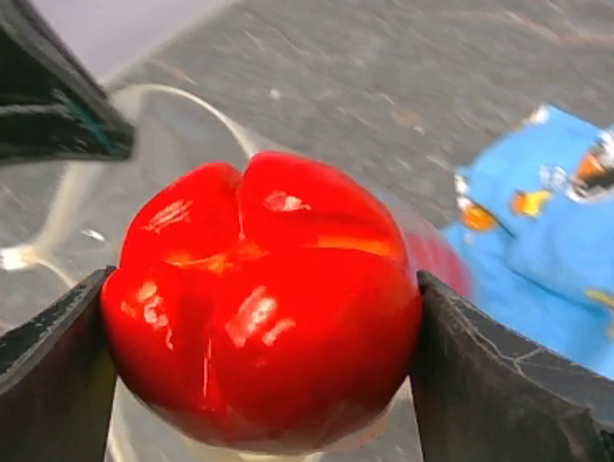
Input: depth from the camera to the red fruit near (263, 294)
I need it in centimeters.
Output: 10.7
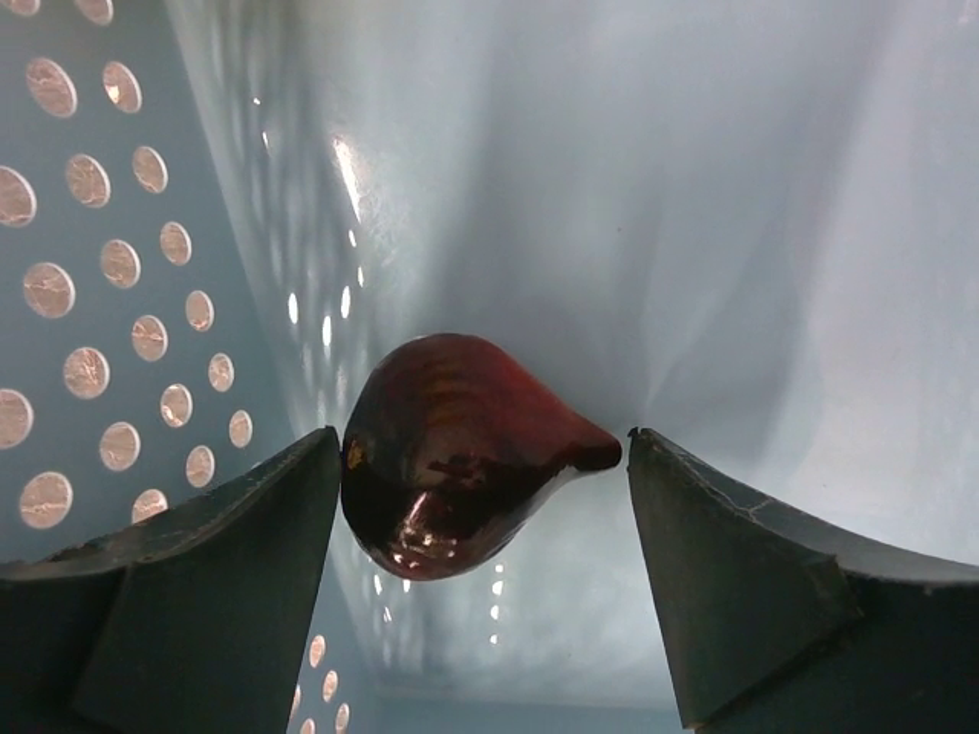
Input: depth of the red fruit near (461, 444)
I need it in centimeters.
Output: 12.0
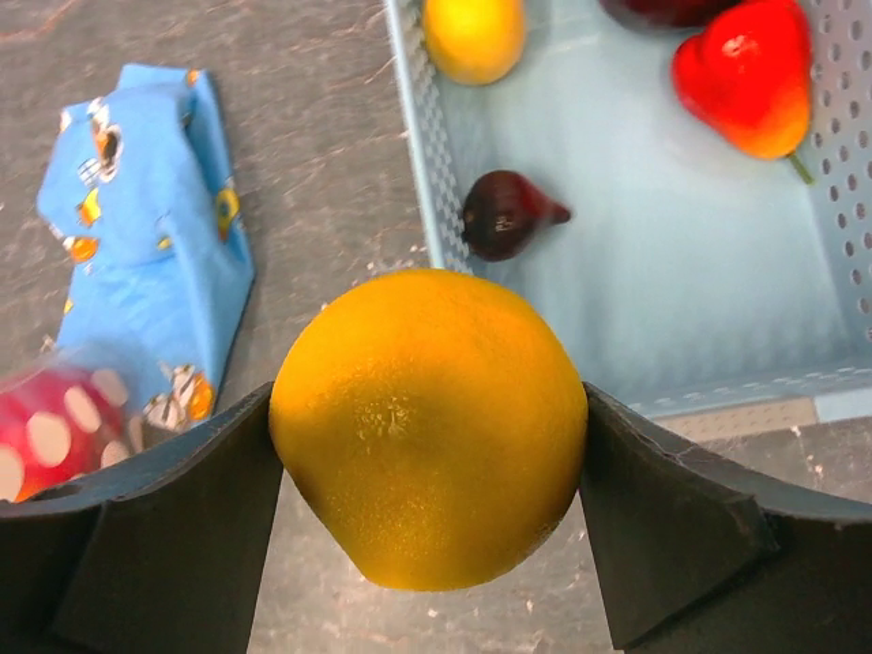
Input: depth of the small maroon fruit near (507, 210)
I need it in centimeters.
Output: 29.0
